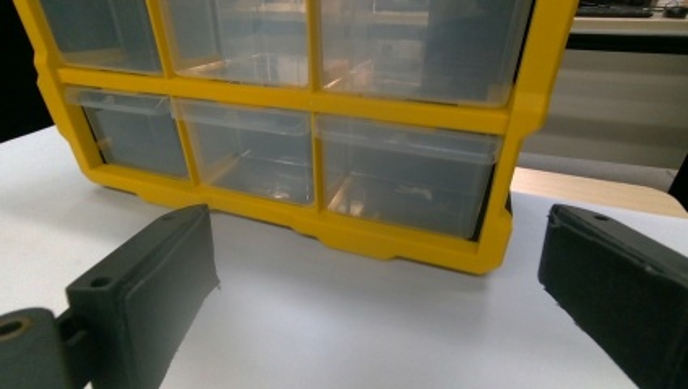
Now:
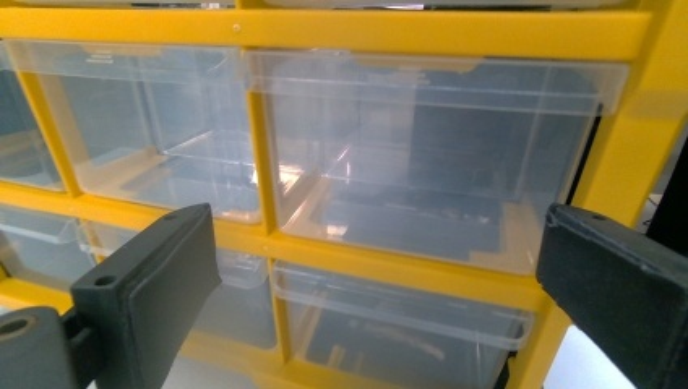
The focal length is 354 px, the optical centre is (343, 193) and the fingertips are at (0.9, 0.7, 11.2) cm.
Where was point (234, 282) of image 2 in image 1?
[286, 131]
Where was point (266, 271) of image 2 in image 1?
[310, 124]
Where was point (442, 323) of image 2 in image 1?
[435, 149]
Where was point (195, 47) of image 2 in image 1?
out of view
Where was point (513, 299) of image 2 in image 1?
[486, 125]
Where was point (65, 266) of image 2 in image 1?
[154, 148]
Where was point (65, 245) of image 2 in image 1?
[159, 116]
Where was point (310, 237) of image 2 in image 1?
[344, 92]
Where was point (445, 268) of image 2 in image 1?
[440, 107]
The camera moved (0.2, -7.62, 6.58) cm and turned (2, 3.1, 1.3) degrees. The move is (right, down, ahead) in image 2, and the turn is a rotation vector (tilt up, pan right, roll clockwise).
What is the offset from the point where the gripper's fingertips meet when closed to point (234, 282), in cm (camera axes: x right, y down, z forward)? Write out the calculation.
In image 1: (286, 131)
Lens distortion: small
With the camera's turn undone = (286, 131) rotated by (-2, -3.1, -1.3) degrees = (265, 145)
Parallax in y = 145 - 282 = -137 px
Pixels from centre = 145 - 193 = -48 px
Depth = (focal length * move down - pixels from centre * move ahead) / parallax = (354 * (-7.62) - (-48) * 6.58) / (-137) = (-2697.48 - (-315.84)) / (-137) = -2381.64 / (-137) = 17.4 cm
Right of the camera = (x - centre x) * depth / focal length = (234 - 343) * 17.4 / 354 = -5.4 cm
Down from the camera = (y - centre y) * depth / focal length = (282 - 193) * 17.4 / 354 = 4.4 cm
Offset = (right, down, depth) - fingertips = (-5.4, 4.4, 17.4) - (0.9, 0.7, 11.2) = (-6.3, 3.7, 6.2) cm
Between the fingers? no
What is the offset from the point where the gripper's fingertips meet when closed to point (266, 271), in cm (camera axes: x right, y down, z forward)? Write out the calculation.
In image 1: (310, 124)
Lens distortion: small
With the camera's turn undone = (310, 124) rotated by (-2, -3.1, -1.3) degrees = (289, 137)
Parallax in y = 137 - 271 = -134 px
Pixels from centre = 137 - 193 = -56 px
Depth = (focal length * move down - pixels from centre * move ahead) / parallax = (354 * (-7.62) - (-56) * 6.58) / (-134) = (-2697.48 - (-368.48)) / (-134) = -2329 / (-134) = 17.4 cm
Right of the camera = (x - centre x) * depth / focal length = (266 - 343) * 17.4 / 354 = -3.8 cm
Down from the camera = (y - centre y) * depth / focal length = (271 - 193) * 17.4 / 354 = 3.8 cm
Offset = (right, down, depth) - fingertips = (-3.8, 3.8, 17.4) - (0.9, 0.7, 11.2) = (-4.7, 3.1, 6.2) cm
Between the fingers? no
